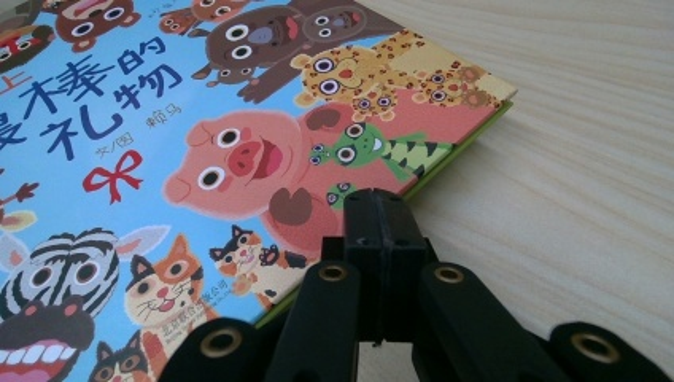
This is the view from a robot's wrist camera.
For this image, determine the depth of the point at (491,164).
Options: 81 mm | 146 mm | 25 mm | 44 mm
146 mm
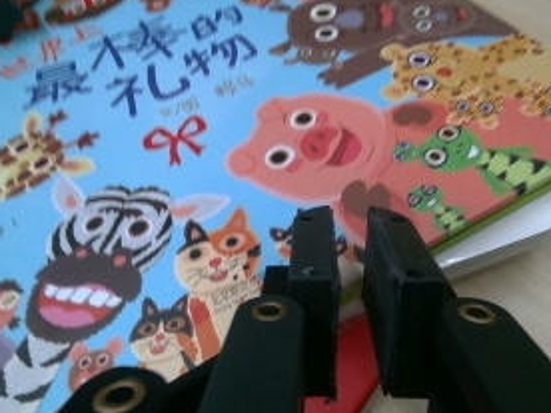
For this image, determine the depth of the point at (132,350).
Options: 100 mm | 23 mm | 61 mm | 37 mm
100 mm
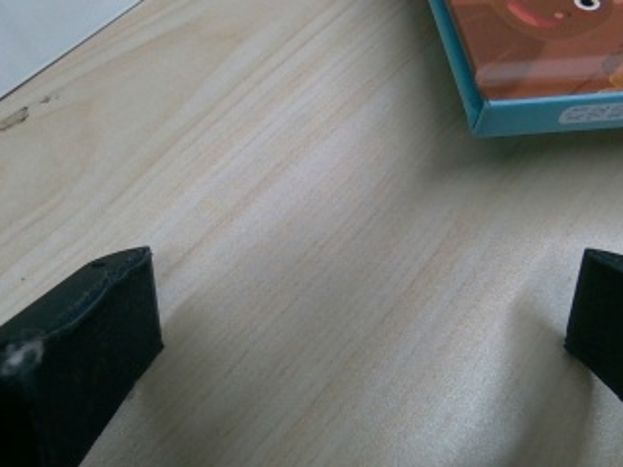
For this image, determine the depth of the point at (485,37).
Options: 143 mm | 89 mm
89 mm
